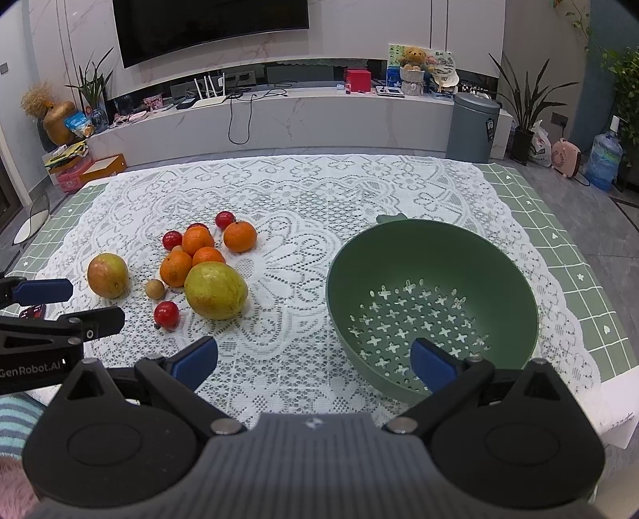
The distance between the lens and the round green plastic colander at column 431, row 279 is 334 millimetres.
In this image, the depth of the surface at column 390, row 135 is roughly 1522 millimetres.
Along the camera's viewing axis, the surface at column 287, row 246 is 409 millimetres out.
